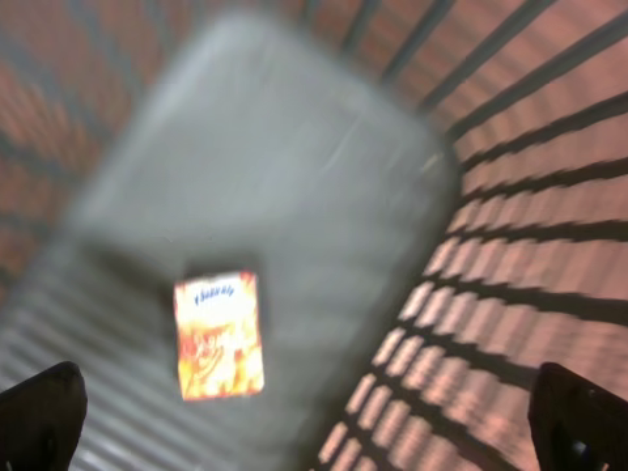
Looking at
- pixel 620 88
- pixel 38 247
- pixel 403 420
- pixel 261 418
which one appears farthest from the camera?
pixel 261 418

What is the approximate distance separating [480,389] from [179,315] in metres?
0.17

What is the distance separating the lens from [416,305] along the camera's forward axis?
288mm

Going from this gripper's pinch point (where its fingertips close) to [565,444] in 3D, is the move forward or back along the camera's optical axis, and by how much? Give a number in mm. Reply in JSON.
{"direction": "back", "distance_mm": 18}

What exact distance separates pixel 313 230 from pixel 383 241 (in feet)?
0.18

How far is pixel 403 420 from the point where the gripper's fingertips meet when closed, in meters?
0.16

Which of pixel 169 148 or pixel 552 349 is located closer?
pixel 552 349

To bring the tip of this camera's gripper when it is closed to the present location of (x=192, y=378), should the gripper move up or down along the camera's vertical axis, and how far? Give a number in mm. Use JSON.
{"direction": "down", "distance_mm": 55}

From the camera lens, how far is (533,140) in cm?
25.0

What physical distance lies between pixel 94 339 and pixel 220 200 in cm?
12.9

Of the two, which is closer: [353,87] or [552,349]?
[552,349]

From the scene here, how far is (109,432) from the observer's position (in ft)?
0.93

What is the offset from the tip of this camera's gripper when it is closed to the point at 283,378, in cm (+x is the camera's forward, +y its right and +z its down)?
(21.0, -1.8, 6.9)

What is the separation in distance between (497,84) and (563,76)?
0.04m

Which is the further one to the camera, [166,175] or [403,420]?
[166,175]

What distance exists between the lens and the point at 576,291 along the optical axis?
0.589 feet

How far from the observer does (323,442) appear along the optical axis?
28.8cm

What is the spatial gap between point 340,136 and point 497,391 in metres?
0.21

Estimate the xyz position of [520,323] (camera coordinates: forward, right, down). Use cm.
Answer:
(19.7, 9.4, 4.0)

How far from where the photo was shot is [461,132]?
302mm

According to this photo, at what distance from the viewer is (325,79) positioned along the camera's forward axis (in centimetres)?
32.7

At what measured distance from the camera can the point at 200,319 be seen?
0.870 feet

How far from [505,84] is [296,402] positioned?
0.809ft

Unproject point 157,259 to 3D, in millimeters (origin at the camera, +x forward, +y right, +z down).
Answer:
(297, -111, 17)

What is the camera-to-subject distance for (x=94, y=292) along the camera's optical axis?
288mm

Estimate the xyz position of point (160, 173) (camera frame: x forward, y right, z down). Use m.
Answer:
(0.302, -0.111, -0.045)

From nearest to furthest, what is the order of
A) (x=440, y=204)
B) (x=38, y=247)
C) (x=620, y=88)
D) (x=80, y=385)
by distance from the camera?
(x=80, y=385) < (x=620, y=88) < (x=38, y=247) < (x=440, y=204)
